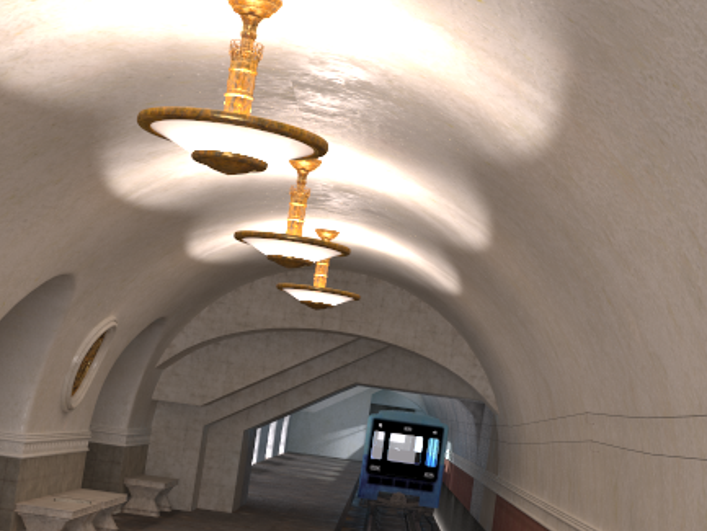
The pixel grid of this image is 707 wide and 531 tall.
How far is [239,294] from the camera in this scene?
72.3 feet

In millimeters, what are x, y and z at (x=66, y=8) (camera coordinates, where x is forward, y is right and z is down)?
(7761, -1514, -1355)

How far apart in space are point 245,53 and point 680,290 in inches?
102

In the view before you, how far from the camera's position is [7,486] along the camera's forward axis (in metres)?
15.3

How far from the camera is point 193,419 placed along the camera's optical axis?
925 inches

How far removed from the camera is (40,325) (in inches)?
596

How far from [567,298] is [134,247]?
5701 mm

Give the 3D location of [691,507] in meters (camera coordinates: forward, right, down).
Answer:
(8.28, 1.96, 1.40)

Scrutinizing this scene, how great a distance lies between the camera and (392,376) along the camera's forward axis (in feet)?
79.8

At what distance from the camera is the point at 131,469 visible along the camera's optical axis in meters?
22.1

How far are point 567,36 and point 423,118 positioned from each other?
3390mm

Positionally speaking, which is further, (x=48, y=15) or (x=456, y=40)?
(x=48, y=15)

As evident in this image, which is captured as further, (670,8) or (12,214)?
(12,214)

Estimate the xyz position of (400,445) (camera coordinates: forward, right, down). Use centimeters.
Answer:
(3837, 126, 476)

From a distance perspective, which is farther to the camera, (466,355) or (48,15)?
(466,355)

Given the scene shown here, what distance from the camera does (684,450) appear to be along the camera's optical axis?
8367 millimetres

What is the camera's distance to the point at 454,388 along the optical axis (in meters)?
24.3

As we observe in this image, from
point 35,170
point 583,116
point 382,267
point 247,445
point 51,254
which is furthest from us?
point 247,445

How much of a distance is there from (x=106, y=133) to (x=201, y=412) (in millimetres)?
13352

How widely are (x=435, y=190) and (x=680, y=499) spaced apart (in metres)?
4.05

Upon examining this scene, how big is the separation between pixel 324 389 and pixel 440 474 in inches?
577

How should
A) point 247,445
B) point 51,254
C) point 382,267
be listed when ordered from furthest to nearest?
point 247,445 > point 382,267 > point 51,254

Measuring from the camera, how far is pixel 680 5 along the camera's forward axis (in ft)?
15.9
